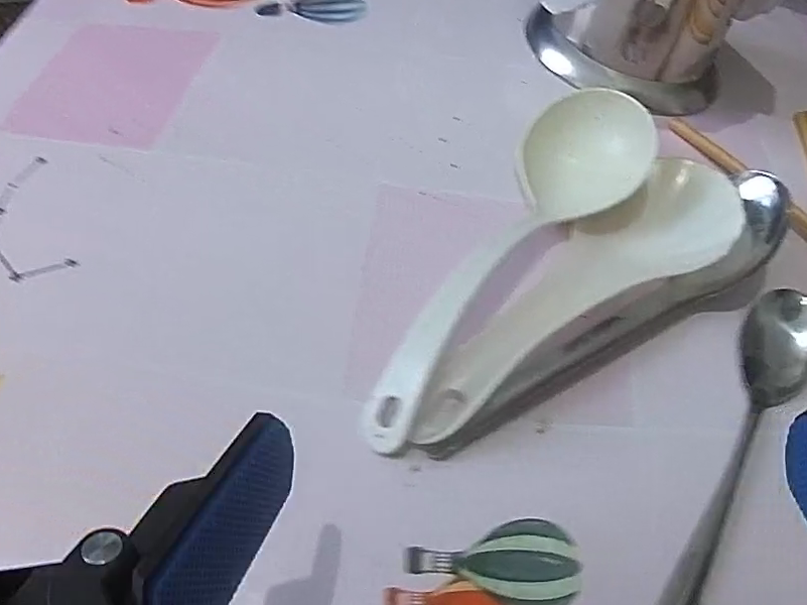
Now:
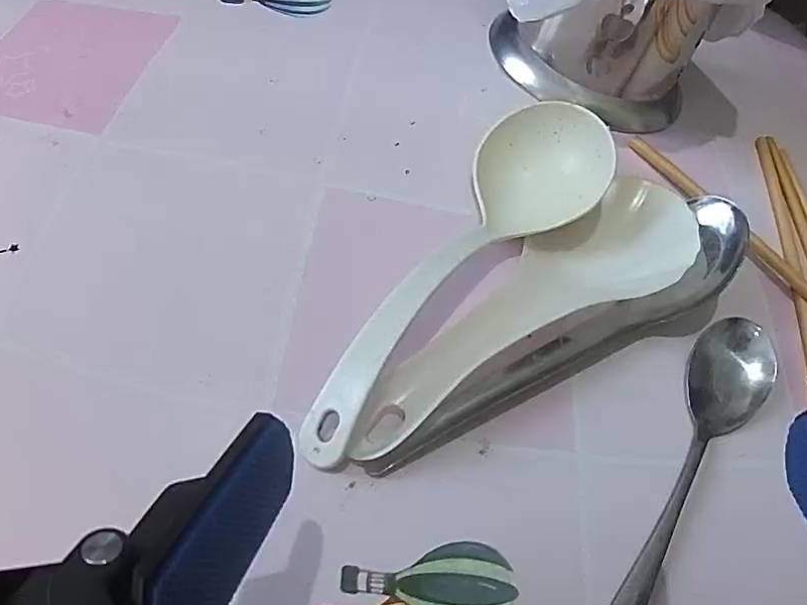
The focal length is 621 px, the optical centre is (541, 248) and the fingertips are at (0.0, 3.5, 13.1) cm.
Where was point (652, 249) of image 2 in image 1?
[698, 226]
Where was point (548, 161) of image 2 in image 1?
[592, 146]
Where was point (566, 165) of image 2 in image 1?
[610, 150]
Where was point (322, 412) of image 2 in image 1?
[383, 399]
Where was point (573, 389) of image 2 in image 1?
[629, 365]
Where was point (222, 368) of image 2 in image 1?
[285, 362]
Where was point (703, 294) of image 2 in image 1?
[751, 267]
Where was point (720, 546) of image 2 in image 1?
[777, 513]
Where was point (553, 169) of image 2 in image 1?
[598, 154]
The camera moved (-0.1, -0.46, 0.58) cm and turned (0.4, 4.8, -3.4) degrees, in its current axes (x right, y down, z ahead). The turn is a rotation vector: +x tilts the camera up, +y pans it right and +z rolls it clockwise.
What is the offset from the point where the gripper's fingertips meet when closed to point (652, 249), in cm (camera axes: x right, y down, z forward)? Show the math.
In image 1: (698, 226)
Lens distortion: small
Without the rotation = (698, 226) rotated by (-0.4, -4.8, 3.4) degrees = (645, 238)
Shift in y = 238 − 249 = -11 px
Pixels from centre = 238 − 248 = -10 px
Depth = (focal length × move down − pixels from centre × move ahead) ÷ shift = (621 × (-0.46) − (-10) × 0.58) ÷ (-11) = (-285.66 − (-5.8)) ÷ (-11) = -279.86 ÷ (-11) = 25.4 cm
Right of the camera = (x − centre x) × depth ÷ focal length = (652 − 541) × 25.4 ÷ 621 = 4.5 cm
Down from the camera = (y − centre y) × depth ÷ focal length = (249 − 248) × 25.4 ÷ 621 = 0.0 cm
From the fingertips = (right, down, depth) − fingertips = (4.5, 0.0, 25.4) − (0.0, 3.5, 13.1) = (4.5, -3.5, 12.3) cm
Between the fingers? no
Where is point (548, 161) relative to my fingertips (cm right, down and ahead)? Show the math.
In image 1: (592, 146)
Lens distortion: small
Without the rotation = (592, 146) rotated by (-0.4, -4.8, 3.4) degrees = (546, 152)
Shift in y = 152 − 161 = -9 px, too small to triangulate
Depth by eye ≈ 25.2 cm
Right of the camera = (x − centre x) × depth ÷ focal length = (548 − 541) × 25.2 ÷ 621 = 0.3 cm
Down from the camera = (y − centre y) × depth ÷ focal length = (161 − 248) × 25.2 ÷ 621 = -3.5 cm
From the fingertips = (right, down, depth) − fingertips = (0.3, -3.5, 25.2) − (0.0, 3.5, 13.1) = (0.3, -7.0, 12.1) cm
Between the fingers? no
